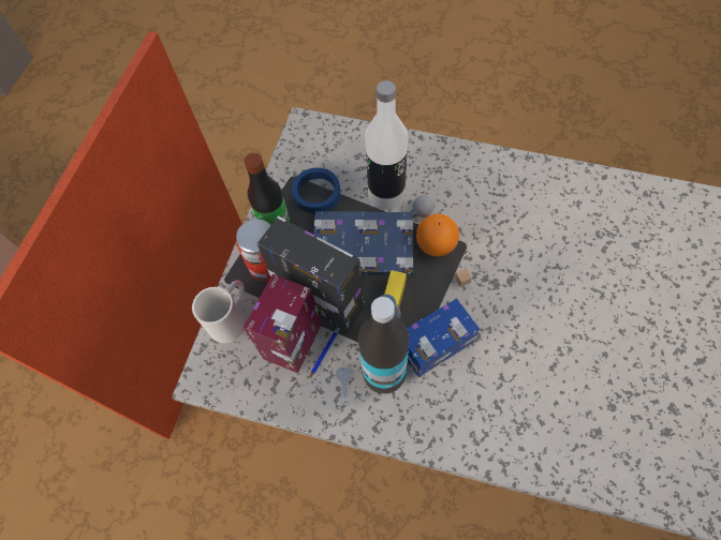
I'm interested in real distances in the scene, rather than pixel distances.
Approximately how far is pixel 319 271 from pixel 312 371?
216 mm

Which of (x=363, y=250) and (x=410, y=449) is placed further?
(x=363, y=250)

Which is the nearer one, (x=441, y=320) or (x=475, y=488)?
(x=441, y=320)

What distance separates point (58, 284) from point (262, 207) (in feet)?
1.380

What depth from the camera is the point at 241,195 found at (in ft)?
6.911

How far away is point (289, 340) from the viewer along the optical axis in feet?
2.955

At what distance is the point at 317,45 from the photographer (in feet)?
7.962

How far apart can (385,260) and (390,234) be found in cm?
5.9

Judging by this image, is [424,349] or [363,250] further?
[363,250]

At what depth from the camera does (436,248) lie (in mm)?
1061

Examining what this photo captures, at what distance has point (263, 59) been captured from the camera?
7.885 ft

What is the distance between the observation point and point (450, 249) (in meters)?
1.069

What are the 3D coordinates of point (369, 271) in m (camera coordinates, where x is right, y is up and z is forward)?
(0.017, -0.003, 1.090)

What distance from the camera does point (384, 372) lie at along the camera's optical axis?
2.885ft

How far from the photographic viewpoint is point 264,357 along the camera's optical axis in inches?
40.07

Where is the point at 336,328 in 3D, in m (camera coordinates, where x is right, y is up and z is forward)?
(-0.044, -0.106, 1.050)

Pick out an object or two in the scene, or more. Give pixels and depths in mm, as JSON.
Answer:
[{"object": "mug", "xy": [216, 309], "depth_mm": 1064}, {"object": "ball", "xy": [423, 206], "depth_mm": 1119}, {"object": "box", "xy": [440, 336], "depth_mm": 965}]

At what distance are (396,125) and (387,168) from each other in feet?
0.299
